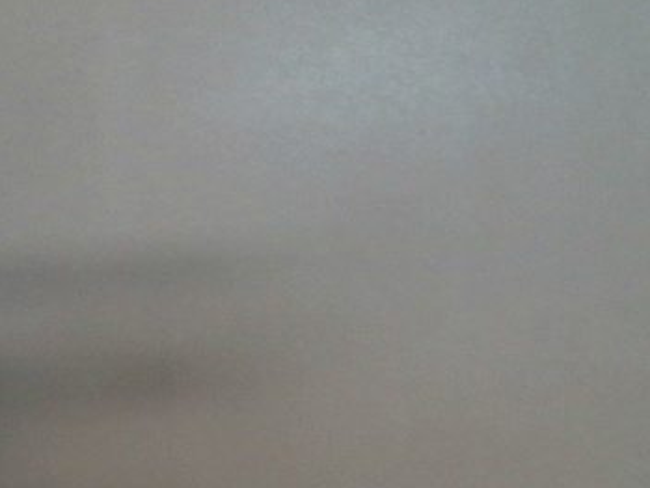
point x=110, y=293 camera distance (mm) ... 609
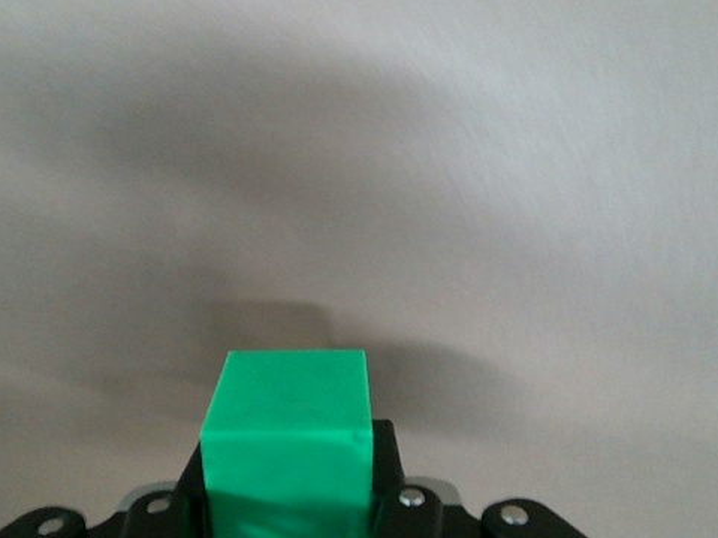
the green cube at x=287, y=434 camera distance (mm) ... 121
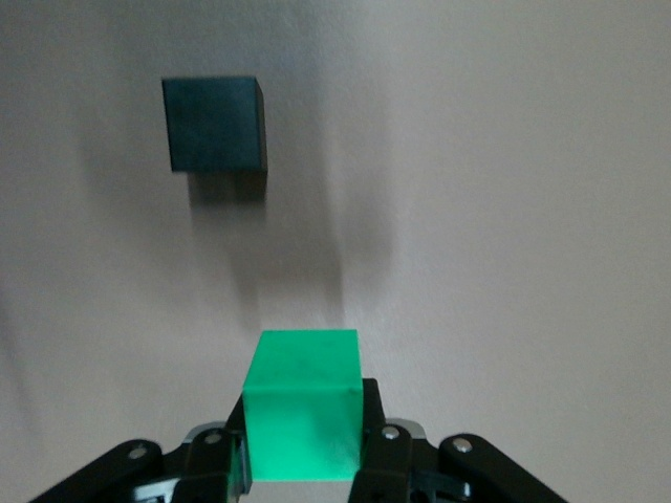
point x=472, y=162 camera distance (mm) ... 199
